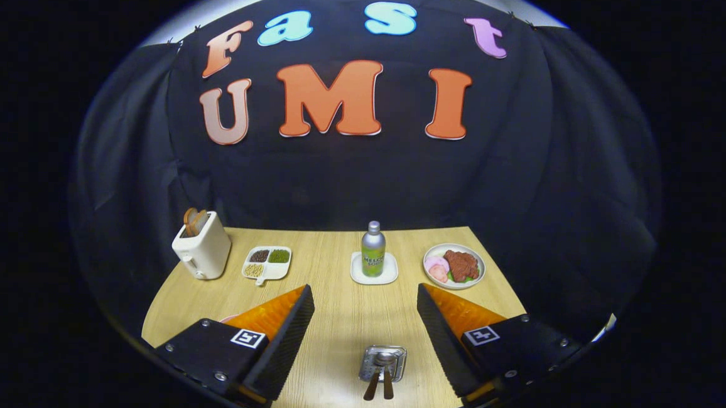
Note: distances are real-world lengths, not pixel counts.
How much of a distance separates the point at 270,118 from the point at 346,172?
1.142 feet

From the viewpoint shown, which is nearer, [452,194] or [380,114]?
[380,114]

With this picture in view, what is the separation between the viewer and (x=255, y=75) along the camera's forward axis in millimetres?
498

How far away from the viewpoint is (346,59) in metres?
0.480

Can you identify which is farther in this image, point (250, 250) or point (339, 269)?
point (250, 250)

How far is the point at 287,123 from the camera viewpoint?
0.608 meters

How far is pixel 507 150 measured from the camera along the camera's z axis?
61.3cm

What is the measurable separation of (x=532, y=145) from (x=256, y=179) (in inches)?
43.91

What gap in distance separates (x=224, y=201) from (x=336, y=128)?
25.35 inches

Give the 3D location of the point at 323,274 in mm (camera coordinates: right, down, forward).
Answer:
(-113, 232, 552)

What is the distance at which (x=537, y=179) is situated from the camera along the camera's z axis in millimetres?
655

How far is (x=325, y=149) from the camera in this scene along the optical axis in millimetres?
661

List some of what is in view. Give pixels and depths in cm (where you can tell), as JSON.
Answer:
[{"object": "wooden table", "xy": [335, 322], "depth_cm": 40.4}, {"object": "green bottle", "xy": [373, 249], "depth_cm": 48.0}, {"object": "wire cutlery holder", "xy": [383, 363]}, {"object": "white toaster", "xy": [201, 247], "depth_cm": 43.2}, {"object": "pink plate", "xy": [228, 317]}]

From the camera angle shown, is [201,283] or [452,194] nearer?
[201,283]

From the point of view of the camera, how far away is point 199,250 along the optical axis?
42.3 centimetres

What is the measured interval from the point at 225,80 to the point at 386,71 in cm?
59.0

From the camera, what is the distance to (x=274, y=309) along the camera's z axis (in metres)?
0.099

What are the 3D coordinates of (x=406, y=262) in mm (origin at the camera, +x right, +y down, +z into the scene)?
(130, 203, 590)
